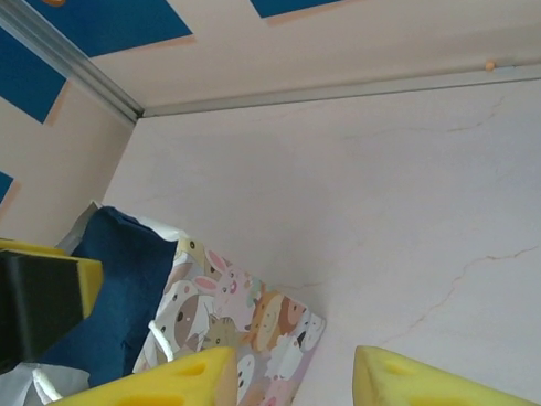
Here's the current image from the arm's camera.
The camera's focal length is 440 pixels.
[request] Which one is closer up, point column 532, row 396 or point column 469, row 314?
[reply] Point column 532, row 396
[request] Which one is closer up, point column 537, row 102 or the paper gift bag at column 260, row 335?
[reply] The paper gift bag at column 260, row 335
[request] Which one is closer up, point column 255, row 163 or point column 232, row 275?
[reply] Point column 232, row 275
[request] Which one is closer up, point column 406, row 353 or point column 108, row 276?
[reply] Point column 108, row 276
